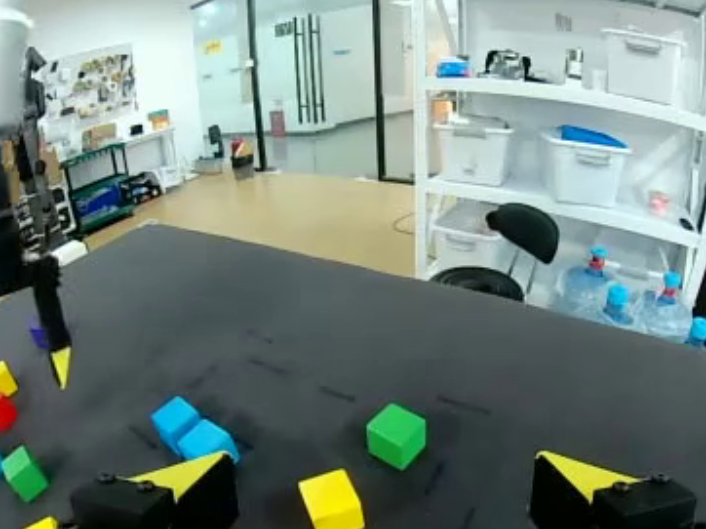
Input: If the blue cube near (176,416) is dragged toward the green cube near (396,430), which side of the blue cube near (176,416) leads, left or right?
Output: Right.
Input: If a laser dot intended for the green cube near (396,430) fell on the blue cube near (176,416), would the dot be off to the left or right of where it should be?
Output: Left.
